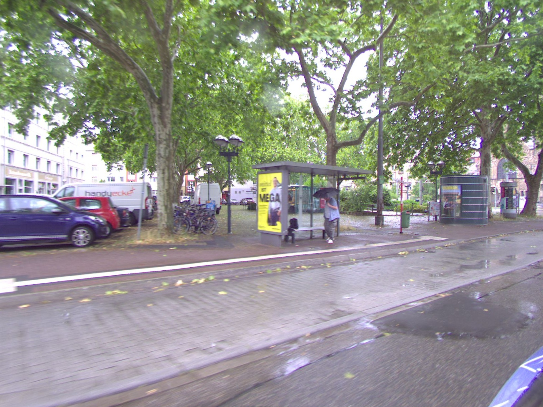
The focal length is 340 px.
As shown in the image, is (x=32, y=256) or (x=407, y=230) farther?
(x=407, y=230)

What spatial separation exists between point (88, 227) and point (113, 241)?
146cm

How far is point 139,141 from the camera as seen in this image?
645 inches

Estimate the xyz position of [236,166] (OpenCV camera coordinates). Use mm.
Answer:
(-4701, -4693, 44217)

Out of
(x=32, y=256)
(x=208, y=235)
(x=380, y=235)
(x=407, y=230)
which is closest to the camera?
(x=32, y=256)

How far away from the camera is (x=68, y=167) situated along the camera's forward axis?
57541 mm

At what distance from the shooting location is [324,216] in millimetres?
11599

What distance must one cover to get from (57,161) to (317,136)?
49.5m

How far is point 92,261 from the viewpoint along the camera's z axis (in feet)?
23.2

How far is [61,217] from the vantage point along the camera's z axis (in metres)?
8.96

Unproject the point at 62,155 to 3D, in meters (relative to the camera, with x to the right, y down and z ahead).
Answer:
(-35.40, -7.78, 55.90)

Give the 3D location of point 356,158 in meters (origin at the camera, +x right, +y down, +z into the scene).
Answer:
(16.41, -8.33, 65.50)

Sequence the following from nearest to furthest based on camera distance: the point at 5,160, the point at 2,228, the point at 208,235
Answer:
the point at 2,228, the point at 208,235, the point at 5,160

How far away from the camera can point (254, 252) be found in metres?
8.88

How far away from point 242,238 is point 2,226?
6.89 metres

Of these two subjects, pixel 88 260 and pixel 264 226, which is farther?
pixel 264 226

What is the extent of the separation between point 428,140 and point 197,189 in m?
21.6

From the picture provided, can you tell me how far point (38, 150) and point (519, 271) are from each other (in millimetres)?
53819

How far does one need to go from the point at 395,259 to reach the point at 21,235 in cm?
996

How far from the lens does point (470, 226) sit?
18516 mm

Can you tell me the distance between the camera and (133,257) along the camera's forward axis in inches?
303

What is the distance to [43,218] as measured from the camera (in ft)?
28.9

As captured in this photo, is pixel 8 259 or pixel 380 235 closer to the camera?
pixel 8 259
